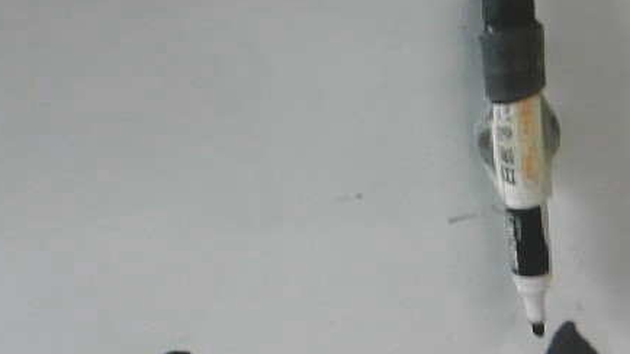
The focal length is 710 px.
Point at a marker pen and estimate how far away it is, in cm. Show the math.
Location: (518, 137)
Endpoints: (481, 150), (555, 150)
Size in the image = 555 - 481 = 74 px
True size: about 2.6 cm
Depth = focal length * true size / size in the image = 710 * 2.6 / 74 = 24.9 cm
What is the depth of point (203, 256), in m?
0.297
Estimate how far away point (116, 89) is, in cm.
26.5
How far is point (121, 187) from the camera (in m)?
0.284
